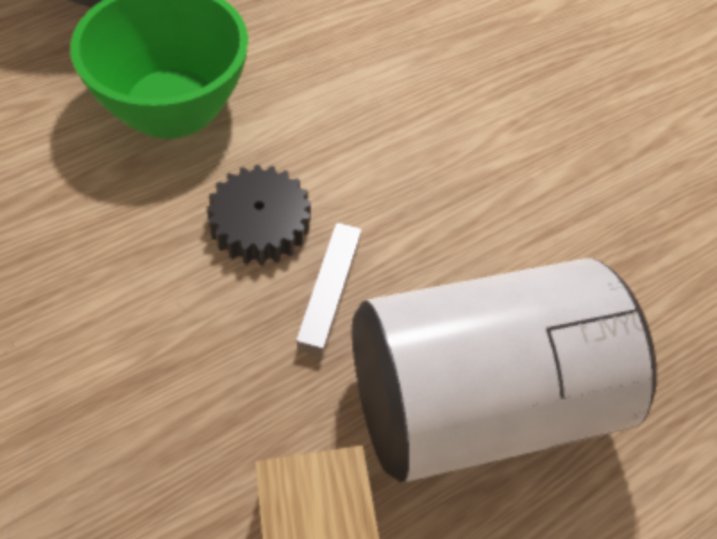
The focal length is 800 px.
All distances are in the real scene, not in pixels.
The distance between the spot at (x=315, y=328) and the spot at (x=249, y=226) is 63 mm.
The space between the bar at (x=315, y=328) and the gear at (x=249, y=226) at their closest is 14 mm.
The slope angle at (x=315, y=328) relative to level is 1 degree.
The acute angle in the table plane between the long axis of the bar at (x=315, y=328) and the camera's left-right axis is 75 degrees.
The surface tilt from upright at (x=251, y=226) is 90 degrees.
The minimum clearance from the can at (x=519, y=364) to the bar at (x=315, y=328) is 16 mm.
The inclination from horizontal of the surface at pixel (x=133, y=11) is 76 degrees.
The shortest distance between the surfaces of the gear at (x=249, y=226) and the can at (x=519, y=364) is 62 mm.
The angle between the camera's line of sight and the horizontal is 59 degrees.
